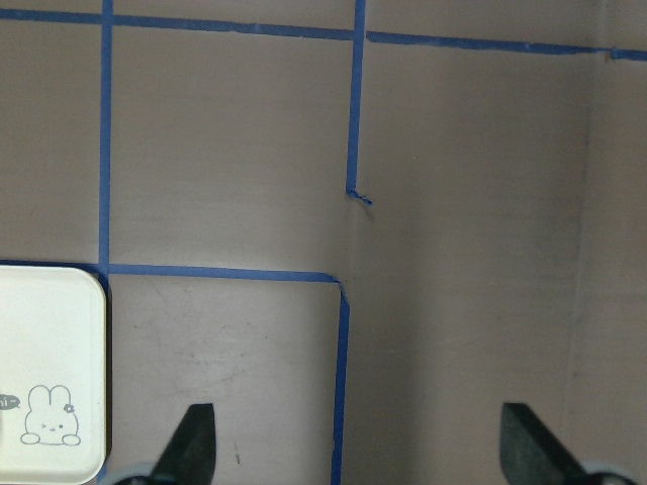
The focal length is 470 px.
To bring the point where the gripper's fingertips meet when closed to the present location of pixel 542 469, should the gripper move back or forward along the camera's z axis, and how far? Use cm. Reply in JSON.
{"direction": "back", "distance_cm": 4.1}

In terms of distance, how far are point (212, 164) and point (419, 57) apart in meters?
0.23

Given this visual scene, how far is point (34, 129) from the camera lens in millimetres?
448

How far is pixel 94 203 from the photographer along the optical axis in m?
0.46

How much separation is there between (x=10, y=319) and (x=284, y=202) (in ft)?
0.96

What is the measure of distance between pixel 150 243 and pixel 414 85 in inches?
11.91

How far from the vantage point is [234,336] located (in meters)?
0.47

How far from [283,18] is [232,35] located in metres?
0.05

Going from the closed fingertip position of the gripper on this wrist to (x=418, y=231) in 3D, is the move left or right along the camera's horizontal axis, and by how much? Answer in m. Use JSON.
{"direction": "right", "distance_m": 0.080}

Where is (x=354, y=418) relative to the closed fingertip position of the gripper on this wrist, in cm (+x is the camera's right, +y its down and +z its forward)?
(1.7, 12.3, 32.5)

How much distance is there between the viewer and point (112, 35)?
1.457 feet

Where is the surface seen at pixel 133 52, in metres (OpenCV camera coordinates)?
(-0.183, -0.183, 0.446)

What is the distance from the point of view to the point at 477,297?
0.48m

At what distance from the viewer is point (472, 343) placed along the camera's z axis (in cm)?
48.3

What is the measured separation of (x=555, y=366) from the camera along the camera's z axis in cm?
48.8

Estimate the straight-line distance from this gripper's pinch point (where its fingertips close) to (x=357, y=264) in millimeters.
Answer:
314

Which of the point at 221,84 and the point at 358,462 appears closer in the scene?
the point at 221,84

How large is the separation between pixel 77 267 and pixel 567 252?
492 millimetres

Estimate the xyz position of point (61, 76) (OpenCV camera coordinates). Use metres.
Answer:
(-0.252, -0.160, 0.445)

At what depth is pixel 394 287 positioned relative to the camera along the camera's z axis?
0.47 m

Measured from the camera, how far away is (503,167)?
46.9 centimetres

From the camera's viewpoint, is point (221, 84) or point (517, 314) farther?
point (517, 314)

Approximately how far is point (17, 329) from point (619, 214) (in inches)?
24.24

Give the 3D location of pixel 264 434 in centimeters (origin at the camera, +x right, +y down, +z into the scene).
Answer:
(-6.3, 19.6, 48.3)
